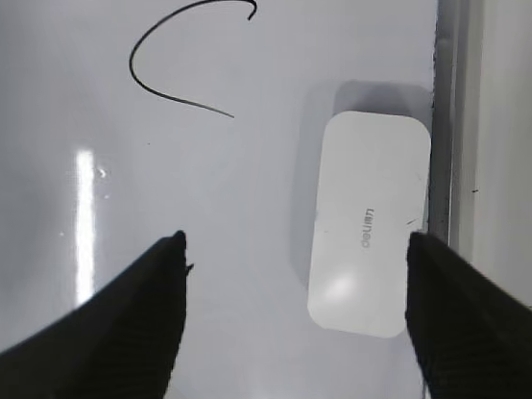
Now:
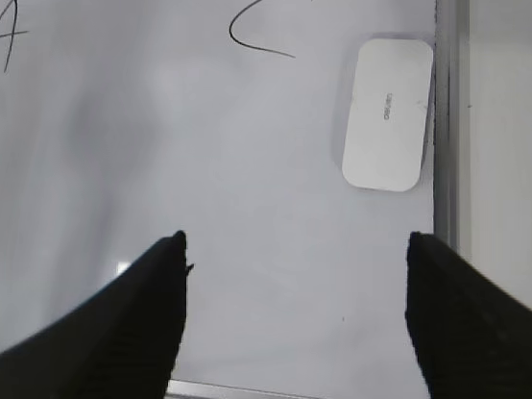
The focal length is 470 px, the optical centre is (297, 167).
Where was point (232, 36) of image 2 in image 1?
[135, 76]
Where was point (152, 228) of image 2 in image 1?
hidden
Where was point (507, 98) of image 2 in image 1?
[529, 187]
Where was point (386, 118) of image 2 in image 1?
[365, 246]
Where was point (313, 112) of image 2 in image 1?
[262, 199]
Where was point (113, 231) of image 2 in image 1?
hidden
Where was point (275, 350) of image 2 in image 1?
out of view
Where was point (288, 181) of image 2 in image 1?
[235, 296]
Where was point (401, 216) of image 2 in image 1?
[384, 348]
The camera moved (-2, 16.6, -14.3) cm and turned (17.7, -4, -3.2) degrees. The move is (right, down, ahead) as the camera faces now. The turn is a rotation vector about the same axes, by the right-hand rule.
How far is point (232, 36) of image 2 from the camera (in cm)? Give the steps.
In image 1: (135, 76)
Lens distortion: small
Corrected for the turn = (135, 76) rotated by (-17.7, 4, 3.2) degrees = (174, 215)
Parallax in y = 215 − 36 = 179 px
Pixels from centre = 215 − 167 = 48 px
Depth = (focal length × move down − pixels from centre × move ahead) ÷ parallax = (470 × 16.6 − 48 × (-14.3)) ÷ 179 = (7802 − (-686.4)) ÷ 179 = 8488.4 ÷ 179 = 47.4 cm
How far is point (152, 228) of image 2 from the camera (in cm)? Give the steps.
In image 1: hidden, so can't triangulate
Depth by eye ≈ 43.9 cm
